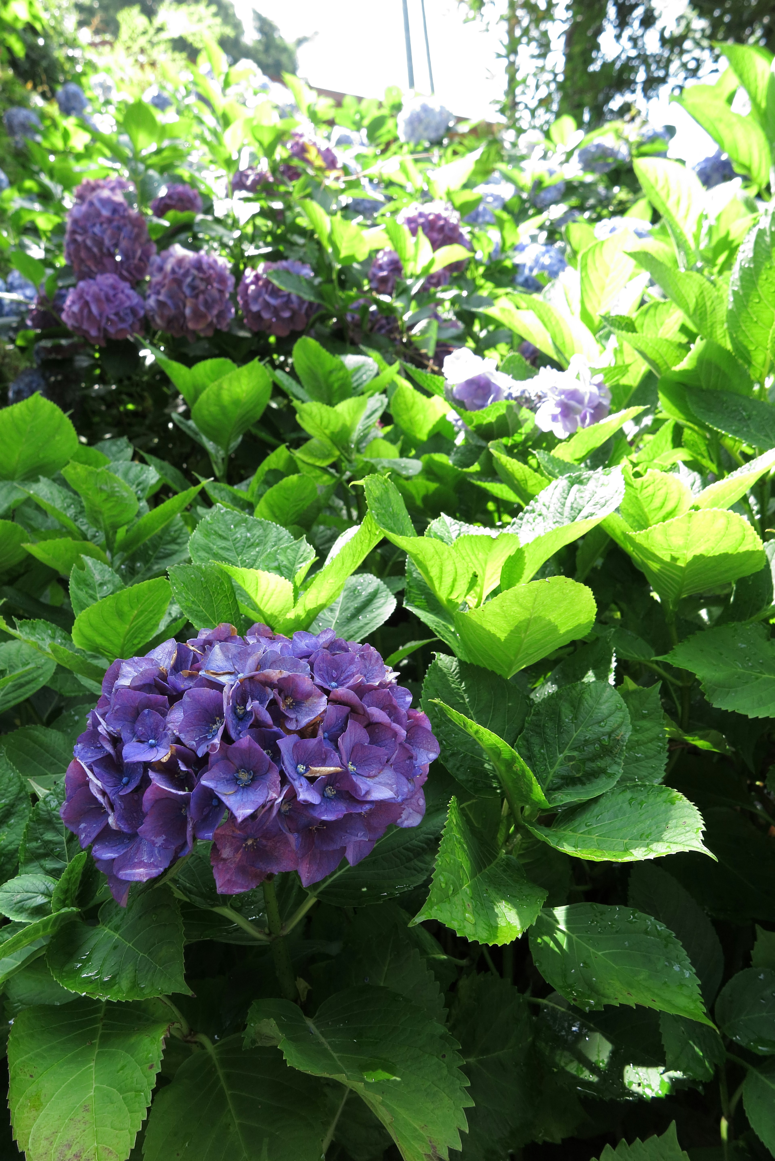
Input: Please tell me the depth of the hydrangea floret at pixel (246, 757) as seen from the camera.
(A) 28.8in
(B) 16.5in
Output: B
Input: What's farther from the viewpoint: the green stem at pixel (279, 944) or the spot at (145, 853)?
(A) the spot at (145, 853)
(B) the green stem at pixel (279, 944)
Output: B
Input: I need the actual distance from the green leaf at pixel (614, 959) to the green stem at pixel (279, 944), not the on-screen one.
(A) 6.8in
(B) 14.0in
(C) 3.3in
Output: A
